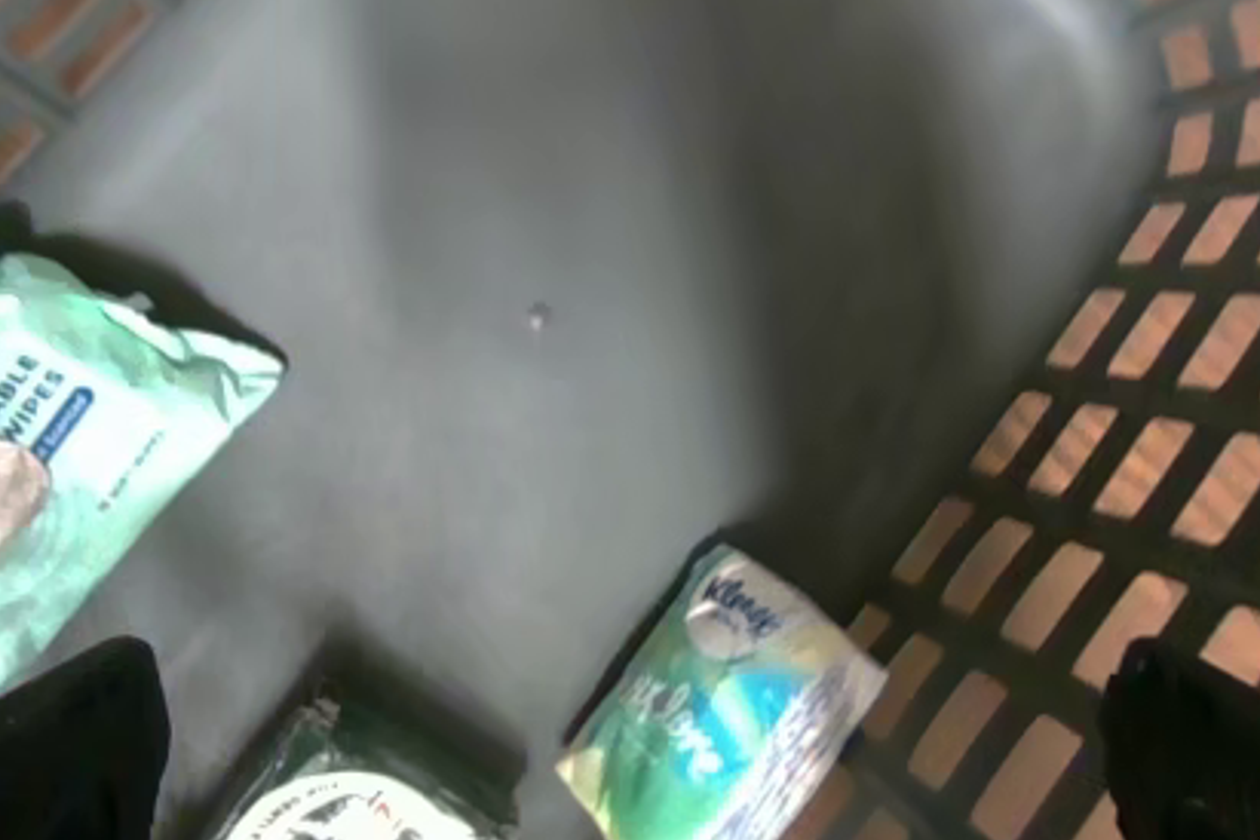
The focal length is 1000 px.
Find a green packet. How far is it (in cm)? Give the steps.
Location: (363, 817)
Endpoints: (237, 794), (510, 794)
Span in the image = 510 - 237 = 273 px
True span ≈ 6.7 cm
Depth = focal length × true span / span in the image = 1000 × 6.7 / 273 = 24.5 cm
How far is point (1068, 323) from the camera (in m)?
0.281
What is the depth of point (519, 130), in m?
0.263
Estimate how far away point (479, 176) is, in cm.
26.1
